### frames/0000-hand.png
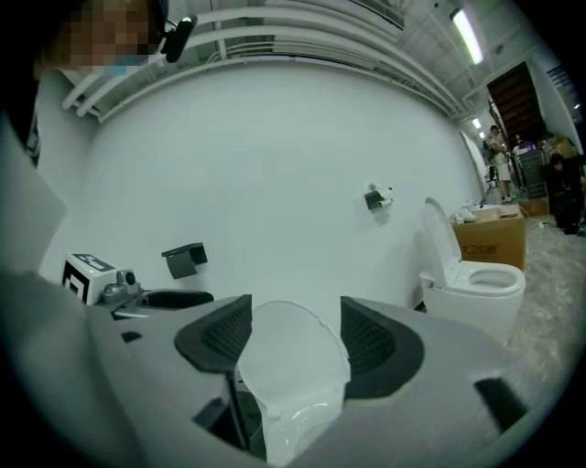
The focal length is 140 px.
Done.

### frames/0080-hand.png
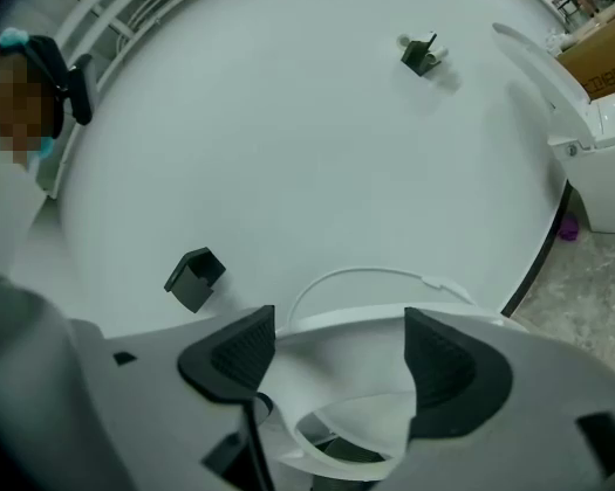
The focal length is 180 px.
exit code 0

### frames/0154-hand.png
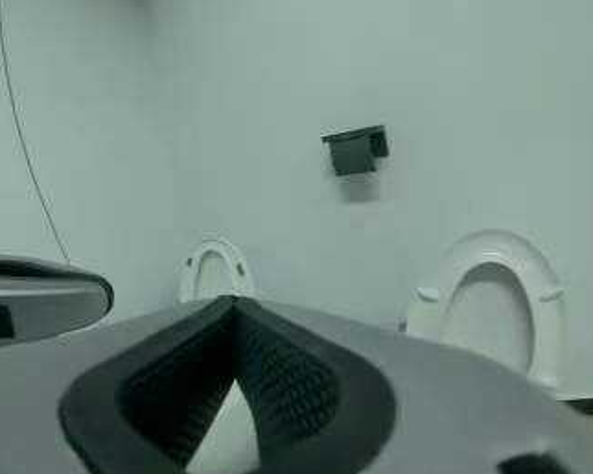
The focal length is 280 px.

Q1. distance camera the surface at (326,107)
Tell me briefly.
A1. 90.0 cm or so.

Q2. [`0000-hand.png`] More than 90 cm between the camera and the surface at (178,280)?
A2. No.

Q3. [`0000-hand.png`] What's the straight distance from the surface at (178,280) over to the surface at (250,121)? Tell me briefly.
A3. Somewhere around 99.5 cm.

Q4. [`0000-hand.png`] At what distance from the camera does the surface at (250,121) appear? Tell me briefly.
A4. That's 70.6 cm.

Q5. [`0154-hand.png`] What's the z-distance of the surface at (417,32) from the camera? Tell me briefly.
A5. About 67.3 cm from the camera.

